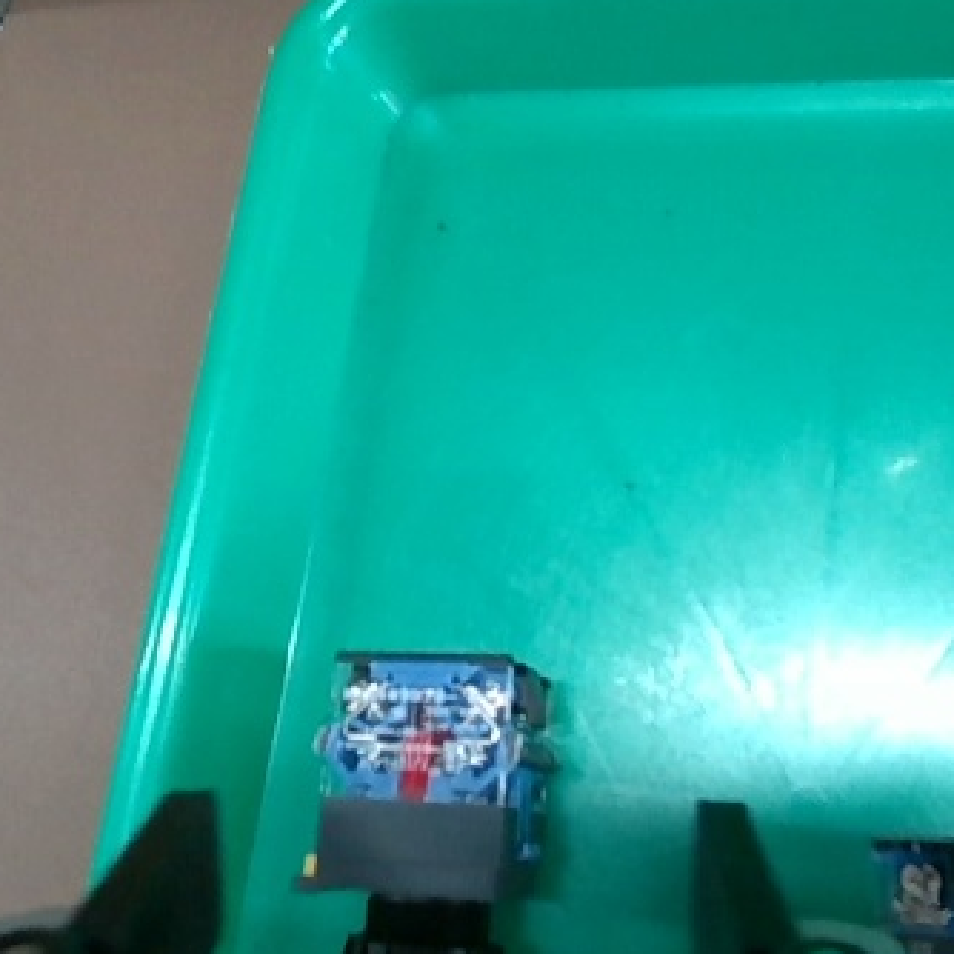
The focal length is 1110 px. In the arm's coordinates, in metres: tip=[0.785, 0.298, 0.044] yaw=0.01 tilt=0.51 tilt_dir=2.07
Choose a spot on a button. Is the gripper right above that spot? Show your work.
Button: at (432, 772)
Going straight down, the gripper lands at: (492, 847)
Gap right in the picture ≈ -0.011 m
Gap up in the picture ≈ 0.012 m
Picture right, in the arm's axes = (cos(yaw), sin(yaw)) = (cos(0.01), sin(0.01)) = (1.000, 0.010)
Picture up, in the arm's axes = (-sin(yaw), cos(yaw)) = (-0.010, 1.000)
Move = gap right × picture right + gap up × picture up = -0.011 × (1.000, 0.010) + 0.012 × (-0.010, 1.000) = (-0.011, 0.012) m
Target = tip + move = (0.785, 0.298) + (-0.011, 0.012) = (0.774, 0.310) m
Distance to move = √((-0.011)² + 0.012²) = 0.016 m
Lined up (within 0.02 m)? 0.016 < 0.02, so yes
